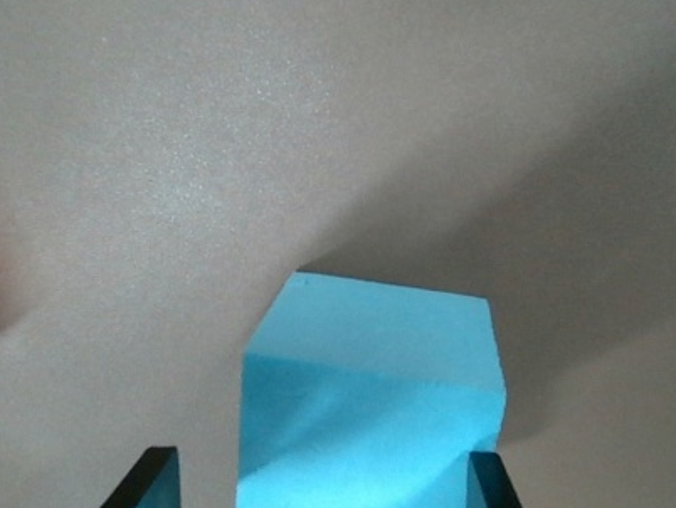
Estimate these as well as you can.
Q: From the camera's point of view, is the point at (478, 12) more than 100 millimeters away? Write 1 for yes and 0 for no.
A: 1
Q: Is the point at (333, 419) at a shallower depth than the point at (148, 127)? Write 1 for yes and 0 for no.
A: 1
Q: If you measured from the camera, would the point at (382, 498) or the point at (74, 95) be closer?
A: the point at (382, 498)
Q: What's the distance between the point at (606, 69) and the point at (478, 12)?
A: 38 millimeters
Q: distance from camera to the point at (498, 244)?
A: 194 millimeters
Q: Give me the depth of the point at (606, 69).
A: 175 millimeters
